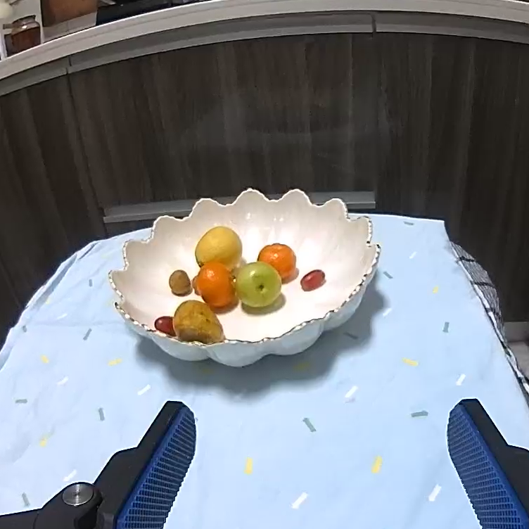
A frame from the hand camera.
> How wide is the green apple at (257, 280) from the gripper's point of view, in centimeters? Just the number.
4.7
> In terms of distance to the camera, which is greater: the green apple at (257, 280) or the white scalloped bowl?
white scalloped bowl
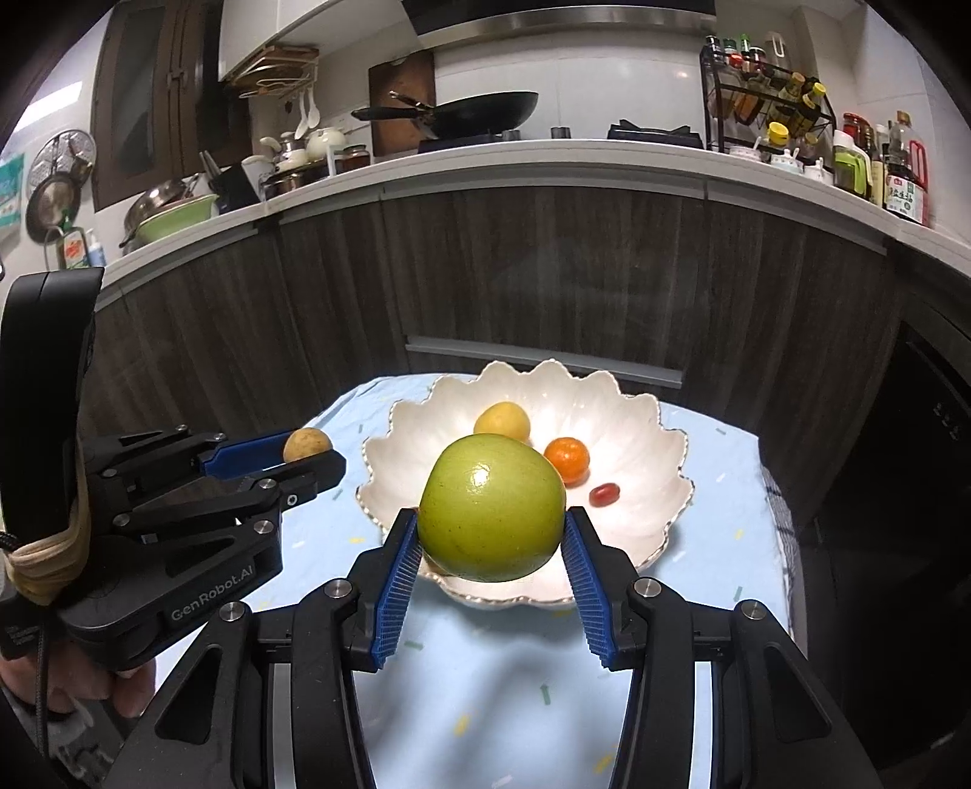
> In terms of distance to the camera, which is greater: the green apple or the white scalloped bowl?
white scalloped bowl
